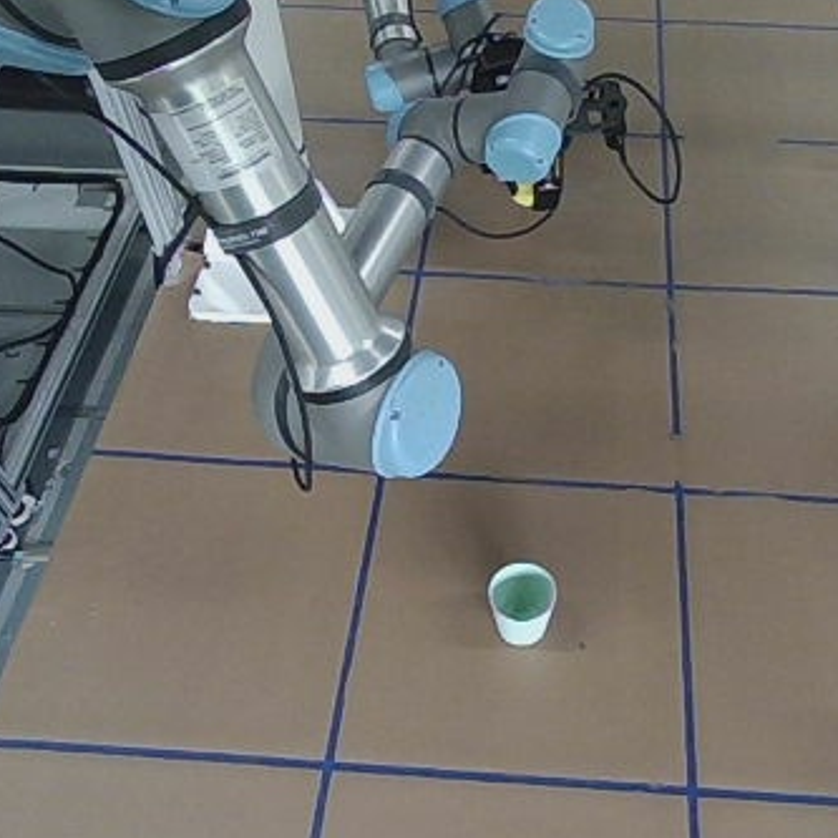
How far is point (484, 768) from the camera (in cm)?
102.0
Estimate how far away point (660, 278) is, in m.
1.47
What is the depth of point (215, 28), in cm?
61.5
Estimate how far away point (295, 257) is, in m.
0.75
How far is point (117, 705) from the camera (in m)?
1.06
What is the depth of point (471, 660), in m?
1.09
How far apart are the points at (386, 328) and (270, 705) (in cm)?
48.5
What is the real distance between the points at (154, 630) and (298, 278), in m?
0.55
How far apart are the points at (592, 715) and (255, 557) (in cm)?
46.5
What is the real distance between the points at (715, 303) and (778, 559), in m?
0.47
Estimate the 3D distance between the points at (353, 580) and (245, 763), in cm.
25.3
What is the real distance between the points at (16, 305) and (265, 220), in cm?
210.4
